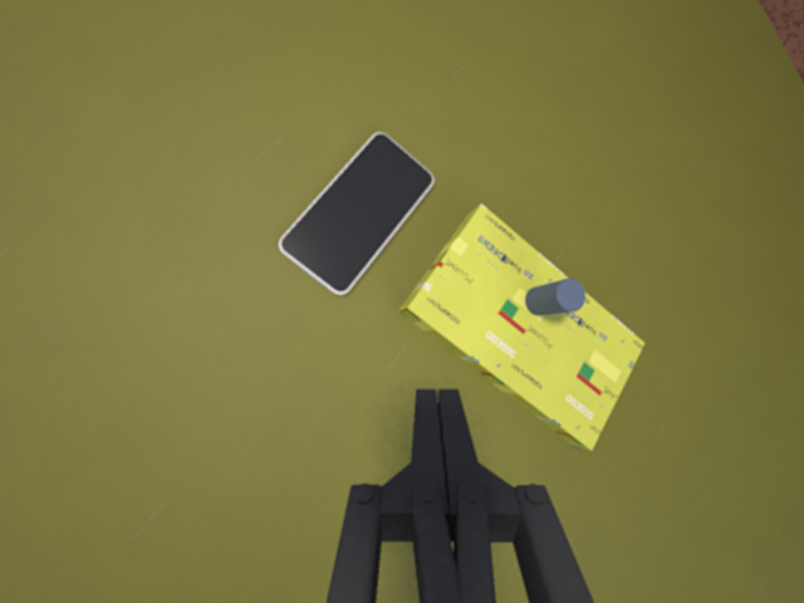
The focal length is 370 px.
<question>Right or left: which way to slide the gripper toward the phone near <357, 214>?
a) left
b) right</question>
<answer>a) left</answer>
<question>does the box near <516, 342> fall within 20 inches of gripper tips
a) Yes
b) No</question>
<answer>a) Yes</answer>
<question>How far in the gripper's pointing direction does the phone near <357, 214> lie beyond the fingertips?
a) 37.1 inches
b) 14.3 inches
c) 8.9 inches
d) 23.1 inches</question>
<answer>c) 8.9 inches</answer>
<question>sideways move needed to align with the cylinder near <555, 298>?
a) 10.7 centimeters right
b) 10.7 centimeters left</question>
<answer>a) 10.7 centimeters right</answer>
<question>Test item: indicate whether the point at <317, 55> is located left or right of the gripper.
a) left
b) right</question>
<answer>a) left</answer>
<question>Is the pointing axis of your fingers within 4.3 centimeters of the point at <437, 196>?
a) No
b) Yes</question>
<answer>b) Yes</answer>
